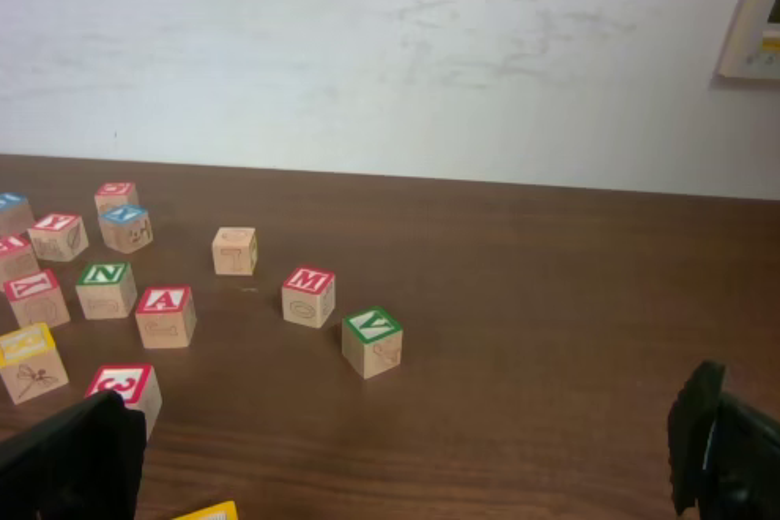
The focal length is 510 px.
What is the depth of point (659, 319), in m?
0.407
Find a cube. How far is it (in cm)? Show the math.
Position in the image: (26, 355)
Opposite edges: (16, 331), (40, 393)
Size in the image = sqrt((40 - 16)**2 + (393 - 331)**2) = 66 px
Real size ~ 4.0 cm
Depth = focal length * real size / size in the image = 510 * 4.0 / 66 = 30.9 cm
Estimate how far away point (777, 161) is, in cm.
61.3
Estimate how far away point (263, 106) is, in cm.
60.5
